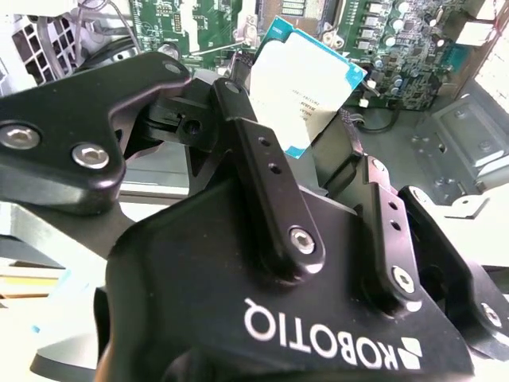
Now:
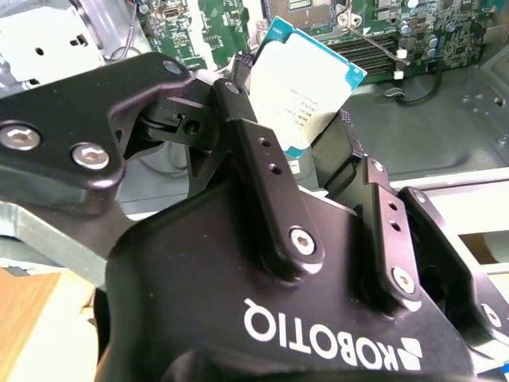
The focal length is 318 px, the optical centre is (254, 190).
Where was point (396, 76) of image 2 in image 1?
[361, 104]
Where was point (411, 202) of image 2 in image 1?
on the gripper
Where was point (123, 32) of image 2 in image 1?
out of view
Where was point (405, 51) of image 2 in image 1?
[374, 83]
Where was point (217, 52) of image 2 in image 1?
[201, 34]
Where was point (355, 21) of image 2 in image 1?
[338, 43]
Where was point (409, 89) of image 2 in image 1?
[369, 118]
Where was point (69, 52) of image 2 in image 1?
out of view
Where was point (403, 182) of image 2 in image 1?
hidden
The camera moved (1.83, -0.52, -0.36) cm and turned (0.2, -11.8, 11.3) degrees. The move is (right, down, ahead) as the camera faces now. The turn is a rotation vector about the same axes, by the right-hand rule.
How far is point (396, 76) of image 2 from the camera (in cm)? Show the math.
Same point in image 1: (361, 104)
Lens distortion: small
Without the rotation = (361, 104) rotated by (-0.2, 11.8, -11.3) degrees = (418, 69)
Parallax in x = 418 - 396 = 22 px
Pixels from centre = 418 - 254 = 164 px
Depth = (focal length · move right - pixels from centre · move ahead) / parallax = (318 · 1.83 - 164 · (-0.36)) / 22 = (581.94 - (-59.04)) / 22 = 640.98 / 22 = 29.1 cm
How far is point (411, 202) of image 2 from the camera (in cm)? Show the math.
Same point in image 1: it moves with the camera, so can't triangulate
Depth by eye ≈ 10.4 cm
